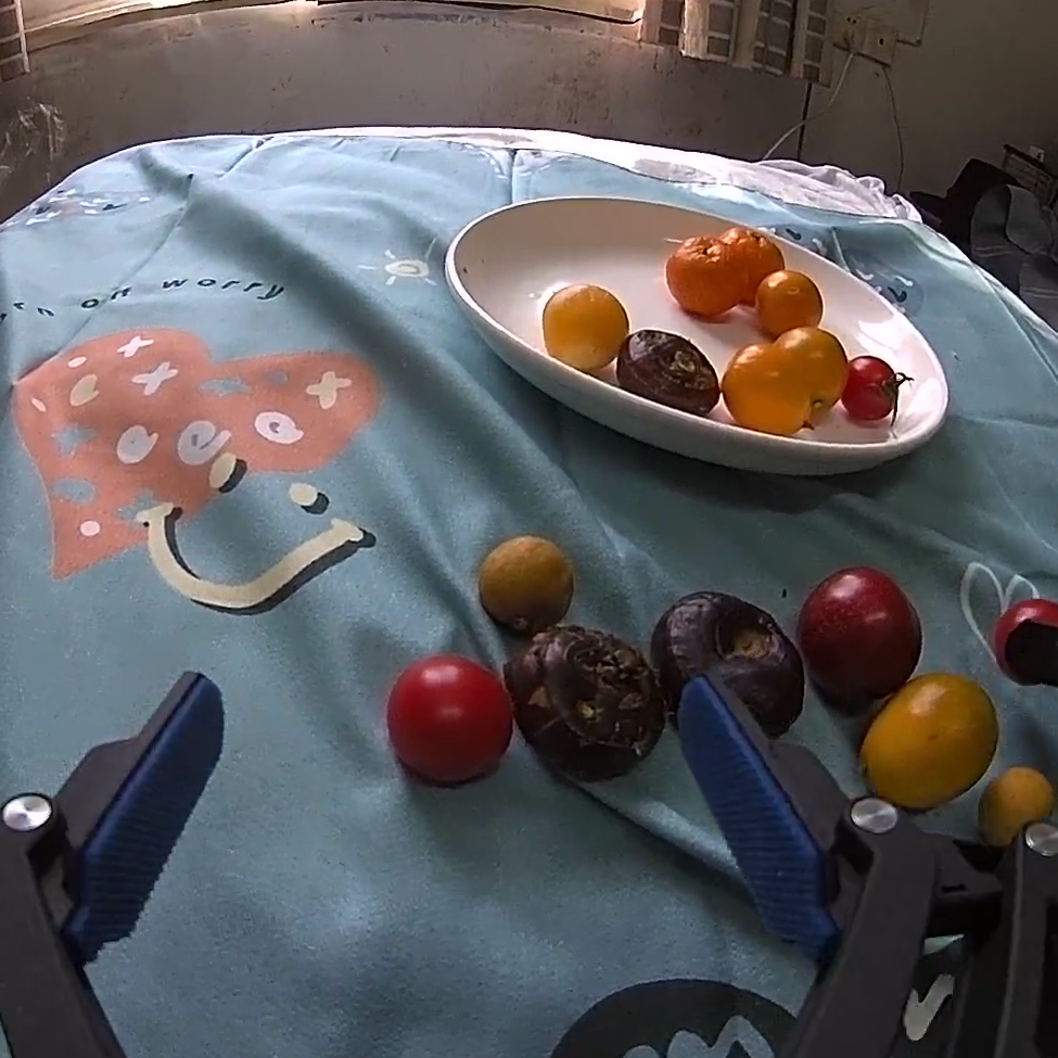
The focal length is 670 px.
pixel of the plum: 859,634
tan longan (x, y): 525,583
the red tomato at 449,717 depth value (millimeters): 146
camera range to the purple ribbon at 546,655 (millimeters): No purple ribbon in view.
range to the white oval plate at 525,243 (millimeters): 354
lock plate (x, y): Not in the image.
